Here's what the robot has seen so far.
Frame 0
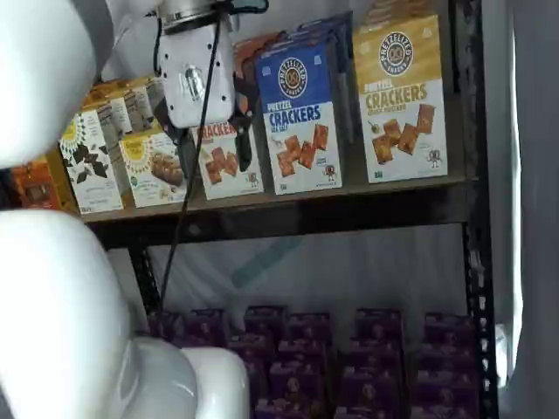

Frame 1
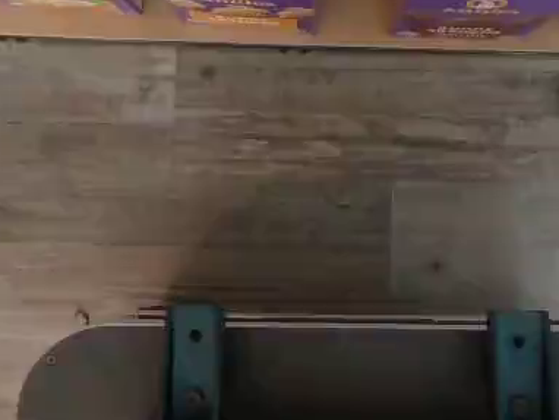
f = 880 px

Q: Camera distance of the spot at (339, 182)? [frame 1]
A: 99.8 centimeters
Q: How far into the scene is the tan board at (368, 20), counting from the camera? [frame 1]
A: 92.0 centimeters
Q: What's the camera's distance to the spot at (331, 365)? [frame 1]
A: 66.7 centimeters
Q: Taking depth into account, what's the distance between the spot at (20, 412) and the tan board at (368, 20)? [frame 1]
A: 51.5 centimeters
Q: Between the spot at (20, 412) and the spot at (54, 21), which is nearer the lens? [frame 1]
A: the spot at (20, 412)
